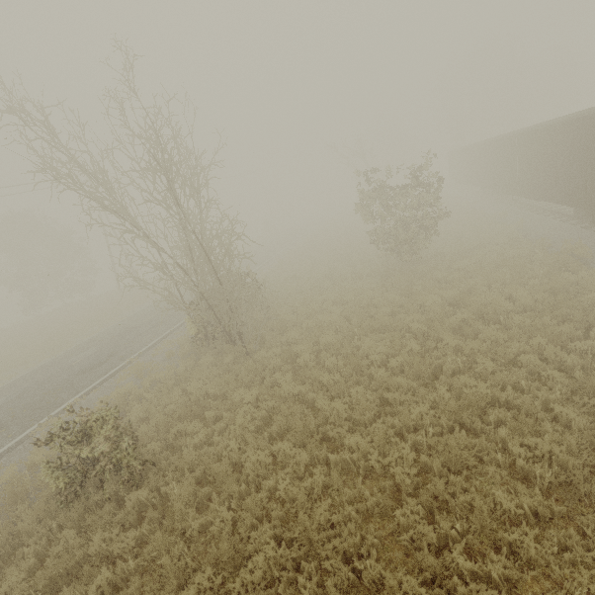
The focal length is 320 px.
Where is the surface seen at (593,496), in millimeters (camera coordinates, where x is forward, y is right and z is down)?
(4621, 4322, 2916)

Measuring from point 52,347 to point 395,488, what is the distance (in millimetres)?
23198

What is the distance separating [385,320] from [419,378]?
3214mm

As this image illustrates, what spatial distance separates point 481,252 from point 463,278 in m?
3.89

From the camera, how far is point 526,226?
18.3 meters

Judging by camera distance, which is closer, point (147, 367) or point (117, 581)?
point (117, 581)

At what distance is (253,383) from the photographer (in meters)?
10.3

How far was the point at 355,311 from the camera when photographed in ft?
45.2

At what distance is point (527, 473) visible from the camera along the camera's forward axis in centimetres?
551

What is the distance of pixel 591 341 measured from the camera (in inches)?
315

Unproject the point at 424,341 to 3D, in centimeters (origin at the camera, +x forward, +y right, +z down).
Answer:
(1046, 418, 147)

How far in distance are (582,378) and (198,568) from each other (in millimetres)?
8412

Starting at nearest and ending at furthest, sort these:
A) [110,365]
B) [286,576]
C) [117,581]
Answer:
1. [286,576]
2. [117,581]
3. [110,365]

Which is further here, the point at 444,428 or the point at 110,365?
the point at 110,365

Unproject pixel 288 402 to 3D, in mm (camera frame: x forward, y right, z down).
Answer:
(8876, -271, 2986)

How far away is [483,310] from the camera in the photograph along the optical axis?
1066 centimetres

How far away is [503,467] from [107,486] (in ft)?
27.3

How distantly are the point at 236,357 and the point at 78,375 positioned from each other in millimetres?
8111

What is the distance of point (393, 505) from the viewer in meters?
5.25

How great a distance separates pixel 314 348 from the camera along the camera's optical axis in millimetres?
11037

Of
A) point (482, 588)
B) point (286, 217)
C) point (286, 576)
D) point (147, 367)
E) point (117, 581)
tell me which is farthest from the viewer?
point (286, 217)

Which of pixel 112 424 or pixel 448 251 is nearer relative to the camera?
pixel 112 424
